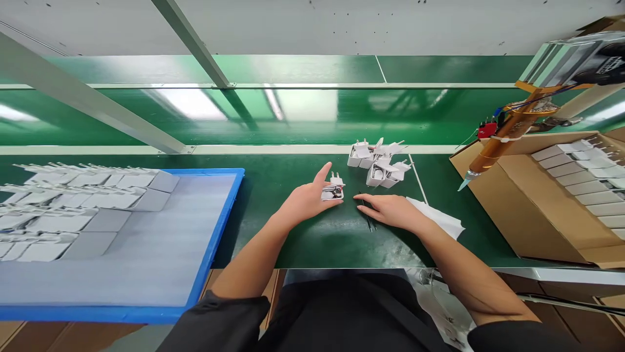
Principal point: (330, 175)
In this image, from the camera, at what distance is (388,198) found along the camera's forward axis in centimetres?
30.8

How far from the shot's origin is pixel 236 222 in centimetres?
35.8

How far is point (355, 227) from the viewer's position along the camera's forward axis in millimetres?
344

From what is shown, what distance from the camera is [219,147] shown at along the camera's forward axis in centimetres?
46.5

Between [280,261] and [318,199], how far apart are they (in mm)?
201

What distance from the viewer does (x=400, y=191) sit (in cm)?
43.3

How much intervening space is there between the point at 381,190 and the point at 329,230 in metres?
0.192

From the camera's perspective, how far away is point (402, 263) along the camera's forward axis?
311mm

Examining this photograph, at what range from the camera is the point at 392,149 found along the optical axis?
1.208 feet

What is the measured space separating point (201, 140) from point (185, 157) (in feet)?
0.274

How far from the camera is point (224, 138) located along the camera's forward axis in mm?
504

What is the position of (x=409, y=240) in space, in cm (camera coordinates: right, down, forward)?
(16.3, 18.0, 32.9)

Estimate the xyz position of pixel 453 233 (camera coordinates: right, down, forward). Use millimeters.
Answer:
(258, 161, 332)

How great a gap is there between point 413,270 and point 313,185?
0.991 metres

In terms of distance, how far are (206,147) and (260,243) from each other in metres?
0.419

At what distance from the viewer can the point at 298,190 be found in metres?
0.283

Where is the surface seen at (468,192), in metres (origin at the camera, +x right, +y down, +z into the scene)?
(0.341, 0.057, 0.393)

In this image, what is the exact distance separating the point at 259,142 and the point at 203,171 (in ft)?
0.583
